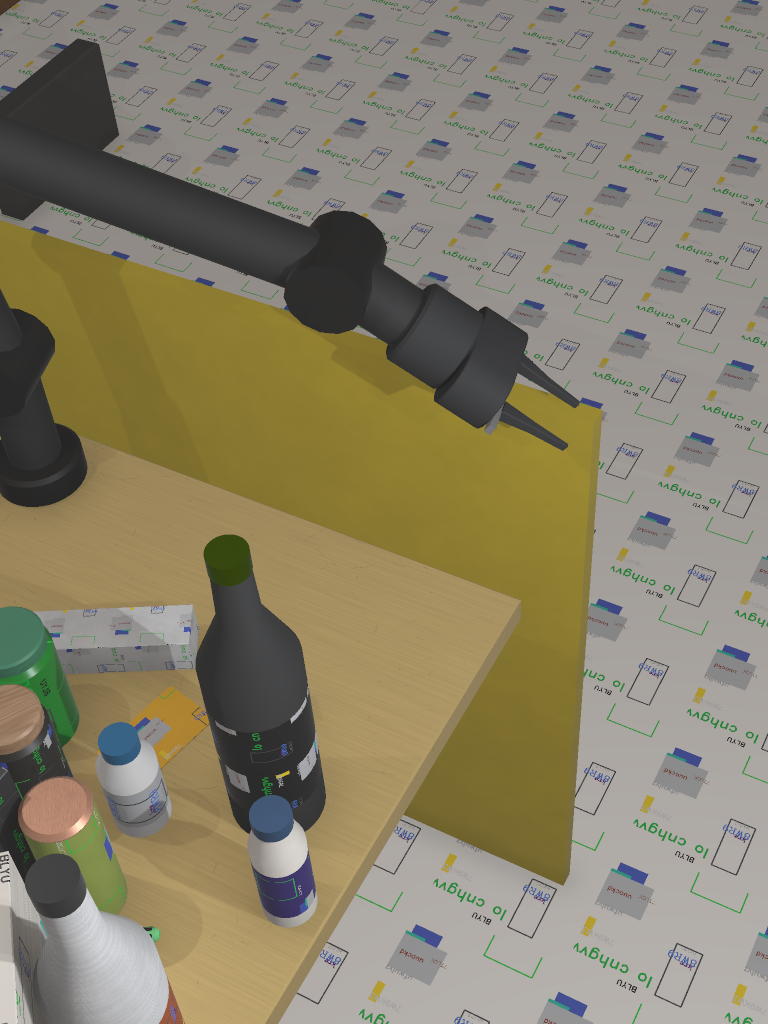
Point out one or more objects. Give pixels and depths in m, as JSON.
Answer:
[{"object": "can", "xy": [75, 834], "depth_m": 1.007}]

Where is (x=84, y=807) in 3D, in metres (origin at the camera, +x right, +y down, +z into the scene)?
(-0.208, 0.205, 1.016)

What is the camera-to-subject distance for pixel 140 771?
1.10 meters

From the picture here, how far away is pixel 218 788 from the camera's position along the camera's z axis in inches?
46.31

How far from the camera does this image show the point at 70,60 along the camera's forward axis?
2.92m

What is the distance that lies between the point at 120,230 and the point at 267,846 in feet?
6.86

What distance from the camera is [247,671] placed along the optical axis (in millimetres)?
994

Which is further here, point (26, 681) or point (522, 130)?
point (522, 130)

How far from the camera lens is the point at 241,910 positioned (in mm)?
1103

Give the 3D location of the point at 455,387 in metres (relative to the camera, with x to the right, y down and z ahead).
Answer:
(0.057, -0.098, 1.157)

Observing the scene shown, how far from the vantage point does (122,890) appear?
1.10 m

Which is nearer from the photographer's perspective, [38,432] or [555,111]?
[38,432]

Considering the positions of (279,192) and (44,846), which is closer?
(44,846)

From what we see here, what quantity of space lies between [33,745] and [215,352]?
523 mm

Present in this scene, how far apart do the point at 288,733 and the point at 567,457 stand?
41.9cm

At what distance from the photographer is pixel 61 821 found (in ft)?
3.31

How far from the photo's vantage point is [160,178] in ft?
3.73

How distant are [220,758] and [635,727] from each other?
107.6 centimetres
